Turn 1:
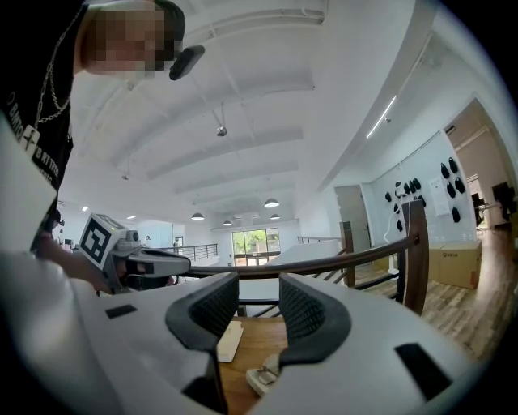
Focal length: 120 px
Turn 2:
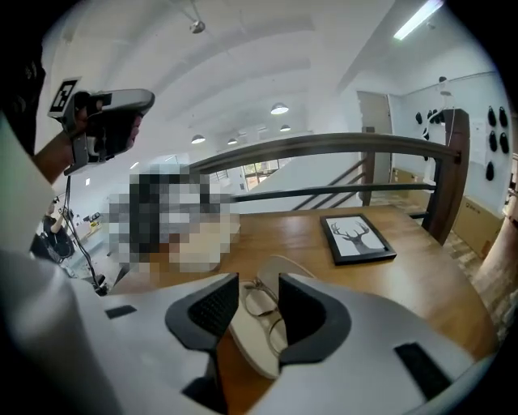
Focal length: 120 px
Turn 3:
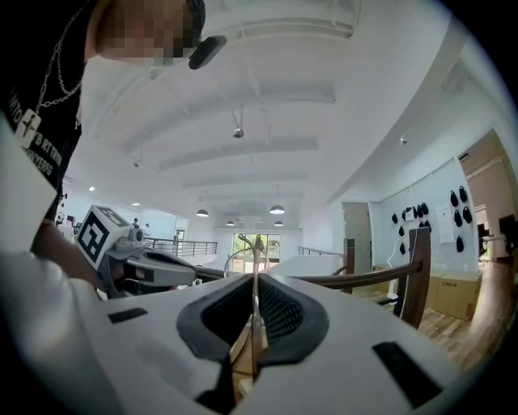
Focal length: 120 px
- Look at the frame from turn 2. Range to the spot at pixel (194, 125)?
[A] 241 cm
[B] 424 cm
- [B]
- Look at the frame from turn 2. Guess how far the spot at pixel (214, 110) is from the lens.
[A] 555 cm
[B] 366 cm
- [B]
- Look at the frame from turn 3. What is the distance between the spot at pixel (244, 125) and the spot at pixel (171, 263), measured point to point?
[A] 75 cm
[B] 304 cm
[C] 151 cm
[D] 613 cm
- [B]
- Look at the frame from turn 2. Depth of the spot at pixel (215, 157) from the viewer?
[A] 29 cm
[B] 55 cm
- [B]
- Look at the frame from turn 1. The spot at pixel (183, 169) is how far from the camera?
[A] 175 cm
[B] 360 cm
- [B]
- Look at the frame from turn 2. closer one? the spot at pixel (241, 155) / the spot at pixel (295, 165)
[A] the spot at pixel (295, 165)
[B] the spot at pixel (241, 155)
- [B]
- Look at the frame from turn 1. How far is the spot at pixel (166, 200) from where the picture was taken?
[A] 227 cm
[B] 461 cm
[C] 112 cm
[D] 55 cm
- [B]
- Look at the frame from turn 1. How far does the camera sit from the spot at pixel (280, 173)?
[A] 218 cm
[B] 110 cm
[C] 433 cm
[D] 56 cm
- [C]
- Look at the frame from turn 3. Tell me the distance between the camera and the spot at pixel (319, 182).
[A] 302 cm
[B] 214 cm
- [A]
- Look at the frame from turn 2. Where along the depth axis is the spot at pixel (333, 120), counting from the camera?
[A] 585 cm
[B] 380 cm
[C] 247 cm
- [C]
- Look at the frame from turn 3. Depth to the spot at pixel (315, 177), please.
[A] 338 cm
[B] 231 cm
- [A]
